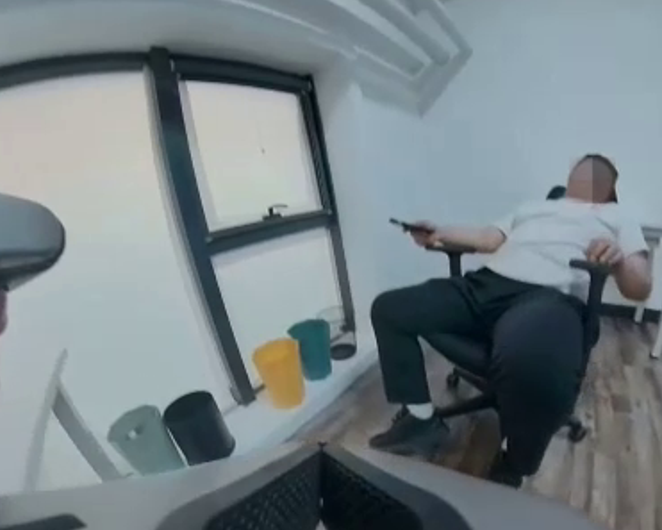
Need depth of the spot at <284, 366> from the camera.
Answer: Close to 43.3 in.
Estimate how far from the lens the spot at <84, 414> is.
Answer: The camera is 28.3 in from the spot at <84, 414>.
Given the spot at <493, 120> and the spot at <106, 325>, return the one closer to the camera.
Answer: The spot at <106, 325>, by the look of it.
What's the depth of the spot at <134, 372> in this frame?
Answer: Estimated at 35.4 in.
